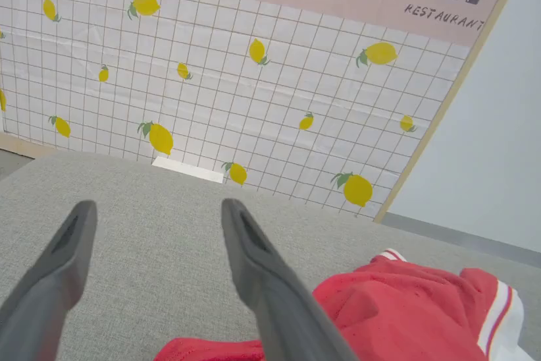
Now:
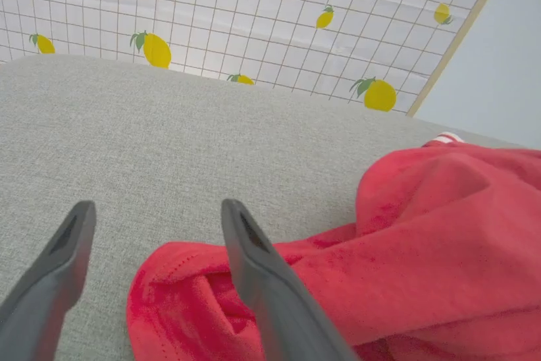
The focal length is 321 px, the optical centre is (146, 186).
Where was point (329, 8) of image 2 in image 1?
[309, 114]
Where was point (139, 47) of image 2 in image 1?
[145, 134]
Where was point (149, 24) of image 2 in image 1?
[155, 116]
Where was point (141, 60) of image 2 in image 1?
[146, 144]
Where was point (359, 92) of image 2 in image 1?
[339, 184]
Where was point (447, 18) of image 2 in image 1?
[412, 127]
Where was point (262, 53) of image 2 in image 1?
[253, 146]
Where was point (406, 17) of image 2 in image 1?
[375, 125]
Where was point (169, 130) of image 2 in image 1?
[175, 235]
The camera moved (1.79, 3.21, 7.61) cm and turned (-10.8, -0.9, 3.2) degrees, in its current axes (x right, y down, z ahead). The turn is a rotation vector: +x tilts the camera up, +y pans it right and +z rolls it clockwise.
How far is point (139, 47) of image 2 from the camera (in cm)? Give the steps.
Match in image 1: (145, 134)
Lens distortion: small
Corrected for the turn = (145, 134) rotated by (10.8, 0.9, -3.2) degrees = (145, 69)
Shift in y = 69 − 47 = 22 px
Pixels from centre = 69 − 186 = -117 px
Depth = (focal length × move down − pixels from centre × move ahead) / shift = (321 × 3.21 − (-117) × 7.61) / 22 = (1030.41 − (-890.37)) / 22 = 1920.78 / 22 = 87.3 cm
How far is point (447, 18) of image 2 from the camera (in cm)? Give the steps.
Match in image 1: (412, 127)
Lens distortion: too large to triangulate
Estimated depth ≈ 65.8 cm
